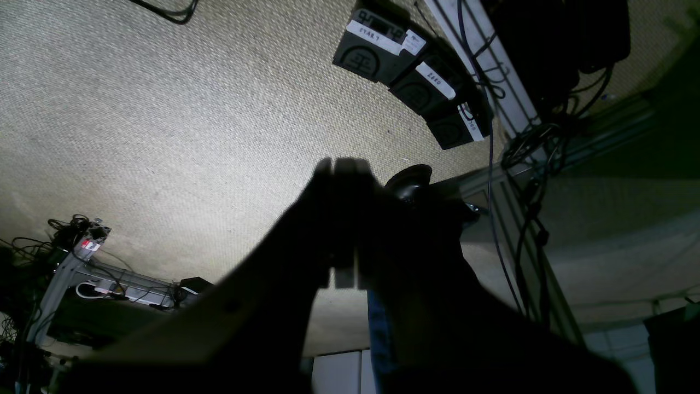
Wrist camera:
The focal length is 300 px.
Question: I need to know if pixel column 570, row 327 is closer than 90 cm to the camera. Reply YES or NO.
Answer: YES

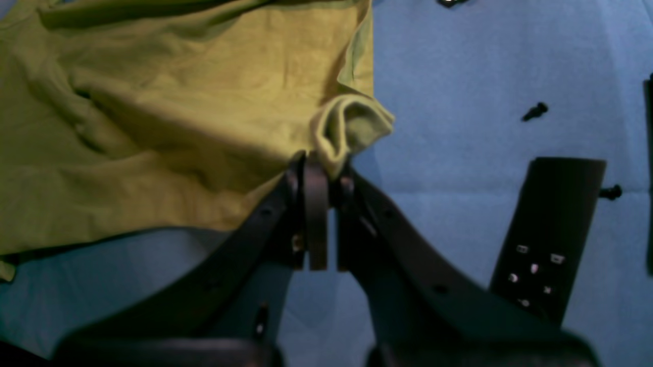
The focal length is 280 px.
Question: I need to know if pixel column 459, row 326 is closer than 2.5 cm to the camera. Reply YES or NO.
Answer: NO

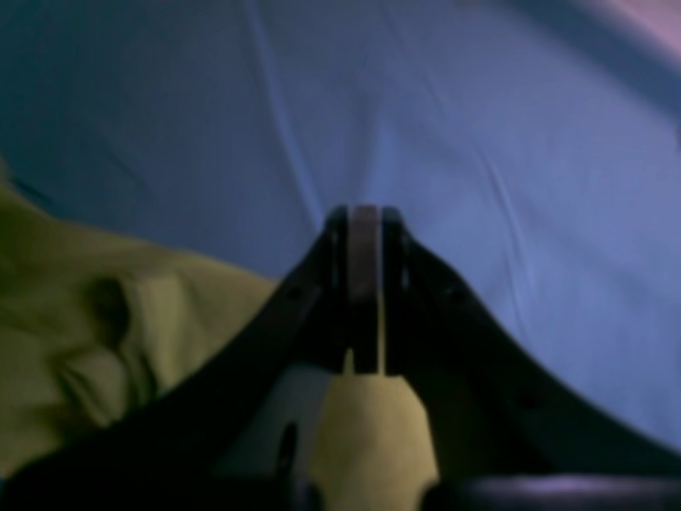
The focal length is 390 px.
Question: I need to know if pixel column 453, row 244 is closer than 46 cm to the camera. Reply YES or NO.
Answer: YES

